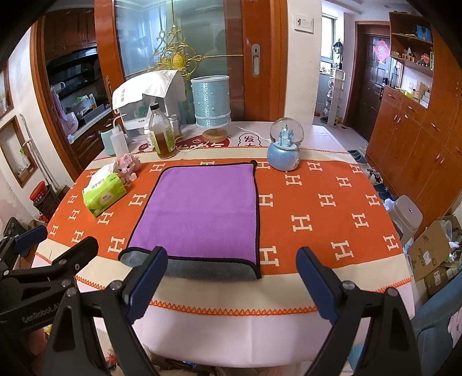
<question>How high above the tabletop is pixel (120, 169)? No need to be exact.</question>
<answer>5 cm</answer>
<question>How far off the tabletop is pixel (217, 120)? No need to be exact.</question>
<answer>9 cm</answer>
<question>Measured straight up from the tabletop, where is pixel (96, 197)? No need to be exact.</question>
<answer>6 cm</answer>
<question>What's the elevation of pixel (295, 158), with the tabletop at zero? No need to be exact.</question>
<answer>5 cm</answer>
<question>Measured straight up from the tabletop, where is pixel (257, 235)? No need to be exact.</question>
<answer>0 cm</answer>
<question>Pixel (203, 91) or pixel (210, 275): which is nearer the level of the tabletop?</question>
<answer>pixel (210, 275)</answer>
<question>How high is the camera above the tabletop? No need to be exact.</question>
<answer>32 cm</answer>
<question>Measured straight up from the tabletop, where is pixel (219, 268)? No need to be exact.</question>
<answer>2 cm</answer>
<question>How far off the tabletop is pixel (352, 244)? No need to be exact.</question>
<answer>0 cm</answer>
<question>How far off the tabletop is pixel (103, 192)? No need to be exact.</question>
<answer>6 cm</answer>
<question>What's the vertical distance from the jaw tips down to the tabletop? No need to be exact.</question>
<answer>20 cm</answer>
